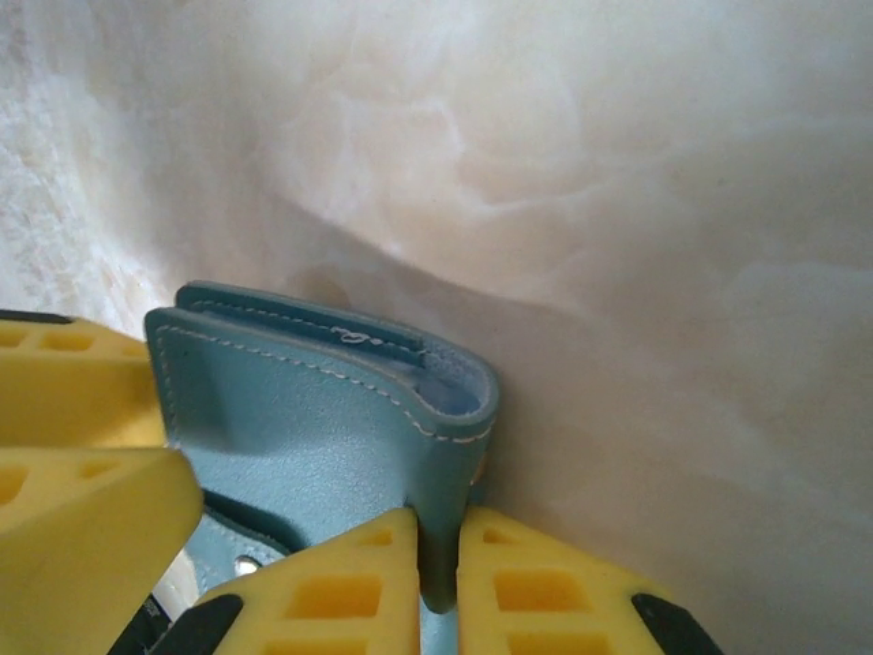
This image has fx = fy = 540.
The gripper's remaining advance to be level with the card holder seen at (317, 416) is 0.8 cm.
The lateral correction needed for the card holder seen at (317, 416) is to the left.
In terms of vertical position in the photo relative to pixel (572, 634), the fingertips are further up.
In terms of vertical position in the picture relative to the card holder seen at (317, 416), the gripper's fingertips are further down.
